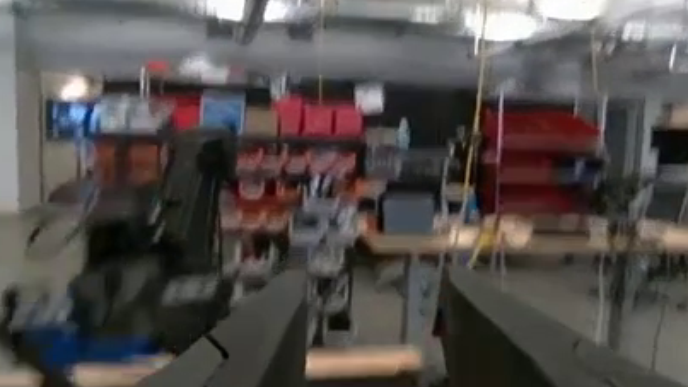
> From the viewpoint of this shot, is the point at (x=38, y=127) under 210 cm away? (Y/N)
N.
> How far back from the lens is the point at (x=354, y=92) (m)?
4.945 m.
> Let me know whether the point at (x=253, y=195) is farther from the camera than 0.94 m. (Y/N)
Y.
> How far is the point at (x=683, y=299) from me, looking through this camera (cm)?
423.8 cm.
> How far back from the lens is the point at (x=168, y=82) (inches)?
171.1 in.
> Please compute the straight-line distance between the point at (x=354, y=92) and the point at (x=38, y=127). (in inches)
113.5 in.
